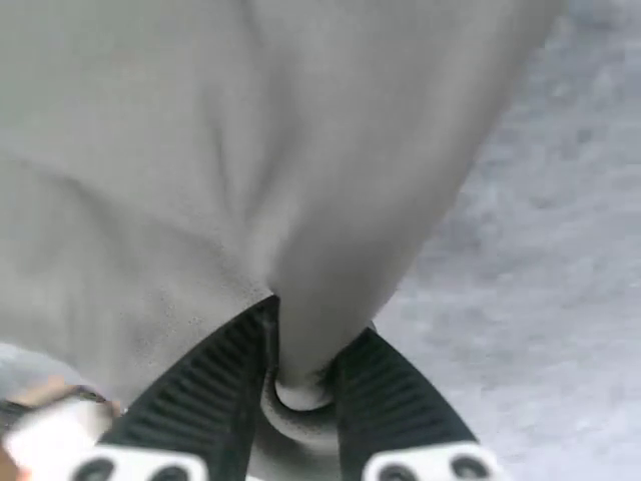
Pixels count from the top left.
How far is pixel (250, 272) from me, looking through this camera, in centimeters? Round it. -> 17 cm
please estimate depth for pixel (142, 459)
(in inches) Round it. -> 3 in
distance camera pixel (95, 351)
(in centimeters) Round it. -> 20 cm
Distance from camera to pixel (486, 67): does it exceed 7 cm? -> yes
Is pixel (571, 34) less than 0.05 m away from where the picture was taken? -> no
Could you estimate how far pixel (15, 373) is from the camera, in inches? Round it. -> 9 in
